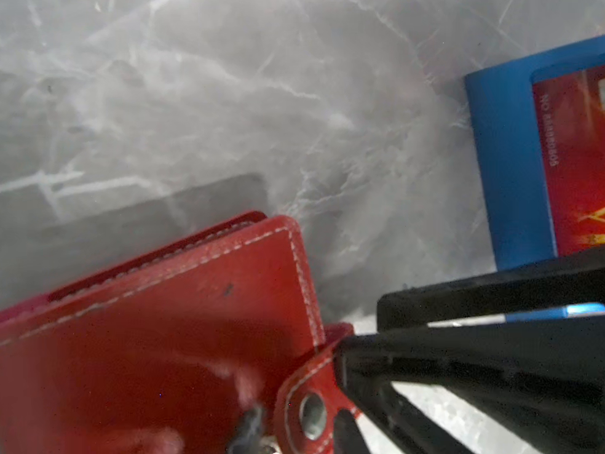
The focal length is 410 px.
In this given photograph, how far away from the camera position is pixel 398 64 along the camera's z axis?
0.479ft

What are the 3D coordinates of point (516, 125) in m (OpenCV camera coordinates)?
(0.083, -0.037, 0.155)

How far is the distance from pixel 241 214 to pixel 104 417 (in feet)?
0.180

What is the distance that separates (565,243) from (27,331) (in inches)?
7.01

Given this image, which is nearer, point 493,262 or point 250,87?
point 250,87

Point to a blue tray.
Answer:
[505,158]

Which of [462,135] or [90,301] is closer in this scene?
[90,301]

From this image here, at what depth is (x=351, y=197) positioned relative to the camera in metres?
0.138

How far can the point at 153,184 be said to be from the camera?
0.107 m

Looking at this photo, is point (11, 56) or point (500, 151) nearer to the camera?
point (11, 56)

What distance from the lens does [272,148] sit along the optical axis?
123mm

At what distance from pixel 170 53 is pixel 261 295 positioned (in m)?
0.064

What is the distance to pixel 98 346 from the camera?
0.087 m

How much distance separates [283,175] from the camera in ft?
0.411

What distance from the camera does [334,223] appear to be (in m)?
0.135

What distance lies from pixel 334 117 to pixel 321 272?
0.047 metres

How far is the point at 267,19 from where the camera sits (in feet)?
0.395

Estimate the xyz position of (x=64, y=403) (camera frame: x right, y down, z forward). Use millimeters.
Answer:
(-48, 33, 86)
